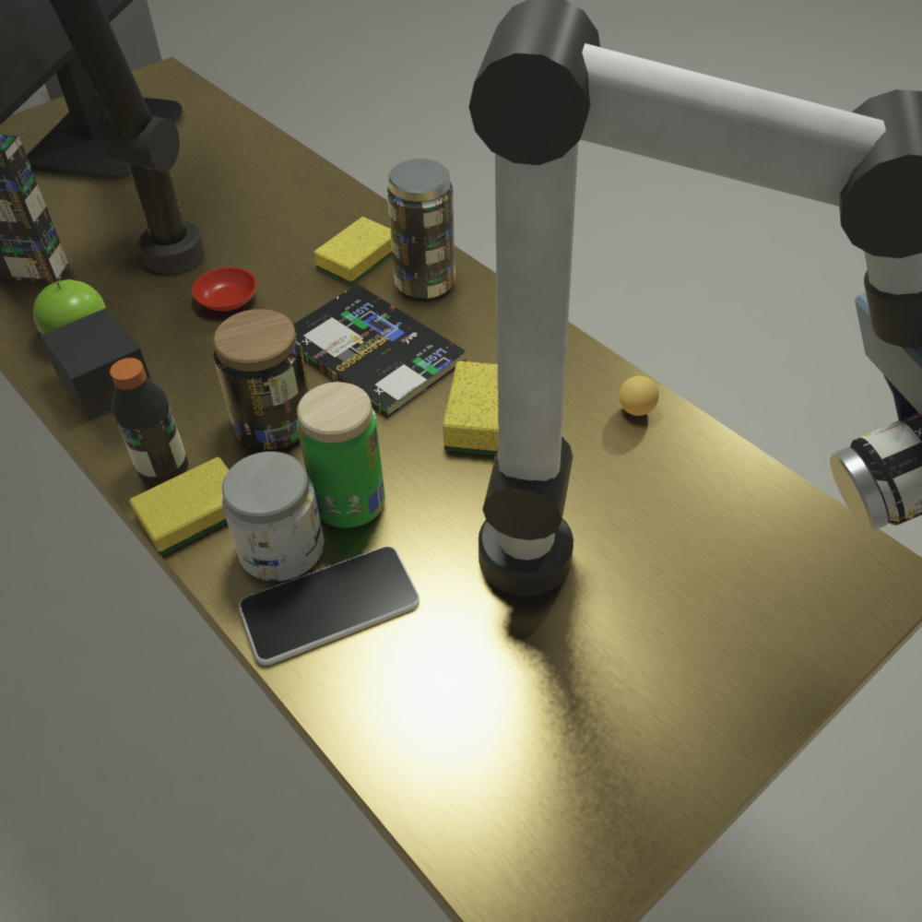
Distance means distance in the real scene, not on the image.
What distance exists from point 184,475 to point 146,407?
0.083 metres

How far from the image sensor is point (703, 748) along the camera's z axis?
0.797m

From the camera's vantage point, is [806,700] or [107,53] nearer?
[806,700]

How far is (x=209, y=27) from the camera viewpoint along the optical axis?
3834 millimetres

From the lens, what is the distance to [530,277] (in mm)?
650

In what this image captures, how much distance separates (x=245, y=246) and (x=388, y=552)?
21.85 inches

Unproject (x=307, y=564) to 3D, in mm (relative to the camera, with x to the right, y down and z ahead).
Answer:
(-145, 98, 912)

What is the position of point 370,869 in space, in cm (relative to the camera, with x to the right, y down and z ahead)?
(-15.4, 69.5, 163.9)

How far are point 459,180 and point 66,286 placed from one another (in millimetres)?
2117

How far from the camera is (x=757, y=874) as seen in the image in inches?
63.86

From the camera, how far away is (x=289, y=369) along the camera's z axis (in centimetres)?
96.3

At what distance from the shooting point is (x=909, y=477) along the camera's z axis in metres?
0.694

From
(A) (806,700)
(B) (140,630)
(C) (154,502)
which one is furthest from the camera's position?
(B) (140,630)

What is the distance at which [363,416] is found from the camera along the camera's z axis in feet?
2.847

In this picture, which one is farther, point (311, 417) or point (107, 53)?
point (107, 53)

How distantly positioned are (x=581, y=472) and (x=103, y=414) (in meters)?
0.530

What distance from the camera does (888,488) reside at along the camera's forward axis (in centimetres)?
69.7
